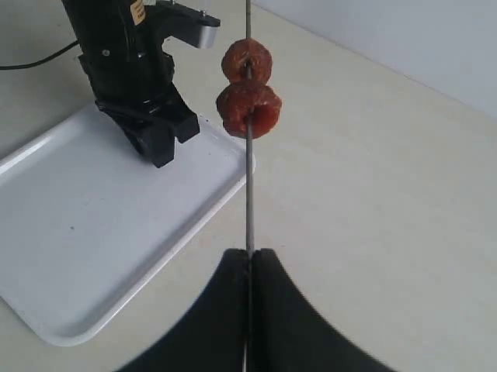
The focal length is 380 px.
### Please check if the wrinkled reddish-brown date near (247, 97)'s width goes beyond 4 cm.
no

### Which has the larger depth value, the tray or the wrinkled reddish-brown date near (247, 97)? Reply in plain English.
The tray lies farther out.

